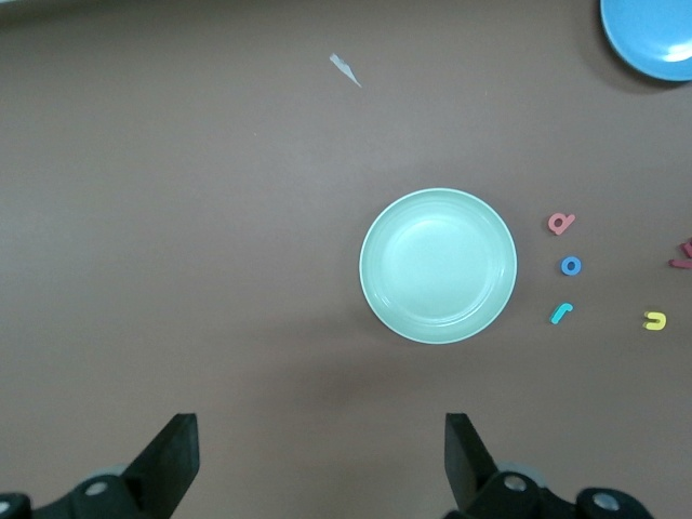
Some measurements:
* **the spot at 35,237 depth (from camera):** 56.6 cm.
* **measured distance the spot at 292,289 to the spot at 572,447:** 44.0 cm.
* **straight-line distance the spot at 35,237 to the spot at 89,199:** 9.4 cm.
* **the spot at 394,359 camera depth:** 56.6 cm.
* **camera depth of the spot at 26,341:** 58.0 cm.
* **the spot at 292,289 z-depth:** 56.1 cm.
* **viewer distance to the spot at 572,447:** 57.0 cm.
